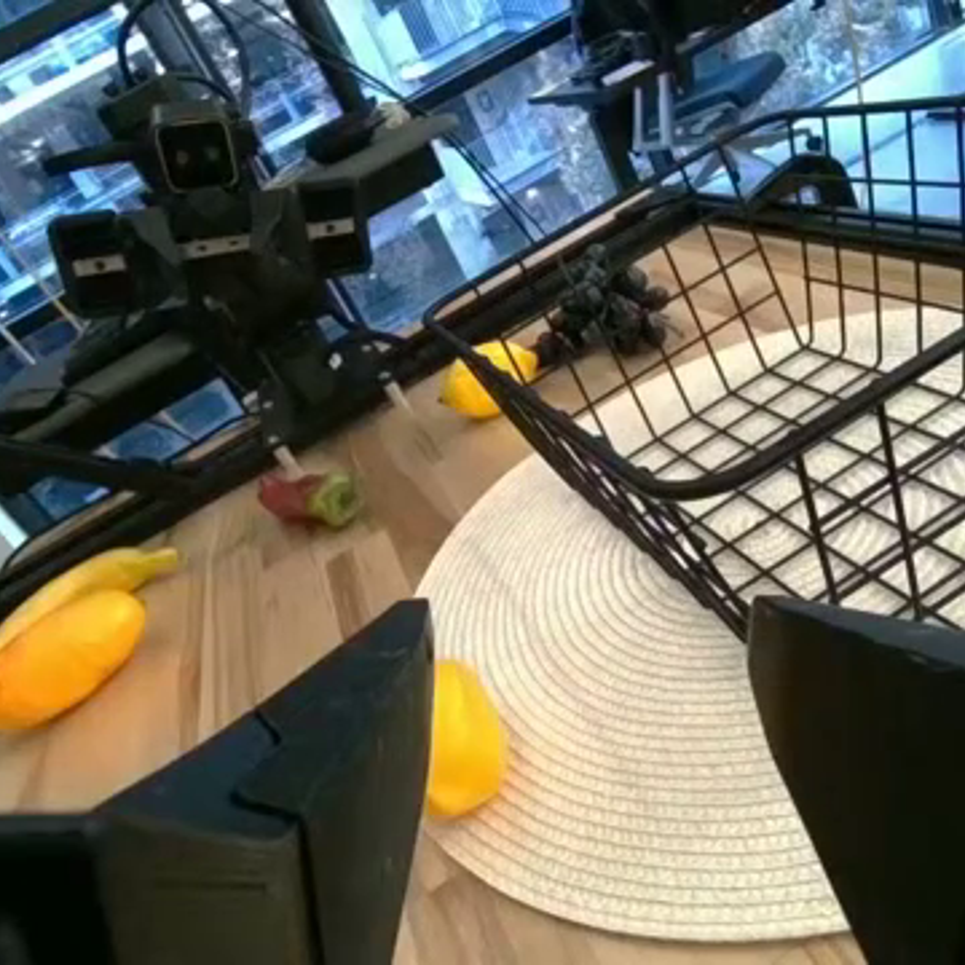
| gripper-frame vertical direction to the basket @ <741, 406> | Down |
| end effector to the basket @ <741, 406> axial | 375 mm |
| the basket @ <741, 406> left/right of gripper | Right |
